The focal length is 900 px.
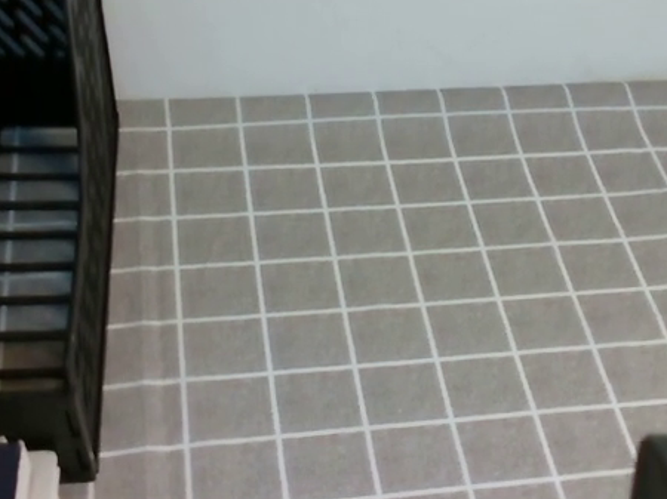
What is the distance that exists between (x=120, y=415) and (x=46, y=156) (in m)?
0.195

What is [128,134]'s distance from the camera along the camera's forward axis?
60.1 centimetres

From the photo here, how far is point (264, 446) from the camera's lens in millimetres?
474

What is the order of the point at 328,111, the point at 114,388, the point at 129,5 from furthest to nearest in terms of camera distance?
the point at 328,111 → the point at 129,5 → the point at 114,388

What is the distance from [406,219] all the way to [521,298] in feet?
0.291

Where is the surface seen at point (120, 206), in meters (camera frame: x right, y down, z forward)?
(-0.133, -0.027, 0.564)

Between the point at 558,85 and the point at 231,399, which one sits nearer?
the point at 231,399

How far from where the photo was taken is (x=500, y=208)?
1.950ft

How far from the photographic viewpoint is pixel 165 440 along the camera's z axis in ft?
1.544

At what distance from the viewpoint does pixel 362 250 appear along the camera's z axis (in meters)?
0.561

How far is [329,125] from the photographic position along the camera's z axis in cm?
62.4

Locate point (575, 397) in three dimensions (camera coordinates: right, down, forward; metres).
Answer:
(0.138, 0.085, 0.512)

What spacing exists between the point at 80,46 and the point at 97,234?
0.100m

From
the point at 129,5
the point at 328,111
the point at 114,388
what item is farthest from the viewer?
the point at 328,111

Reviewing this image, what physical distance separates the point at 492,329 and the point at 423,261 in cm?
6.2

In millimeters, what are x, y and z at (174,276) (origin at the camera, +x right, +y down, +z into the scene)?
(-95, 16, 536)

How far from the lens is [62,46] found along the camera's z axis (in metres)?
0.558

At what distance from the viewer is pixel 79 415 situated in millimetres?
401

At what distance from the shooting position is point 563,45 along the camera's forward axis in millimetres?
646

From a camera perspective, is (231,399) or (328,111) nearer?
(231,399)

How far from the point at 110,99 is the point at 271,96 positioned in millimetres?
119

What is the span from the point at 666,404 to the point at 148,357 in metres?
0.294

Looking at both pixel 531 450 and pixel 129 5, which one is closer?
pixel 531 450
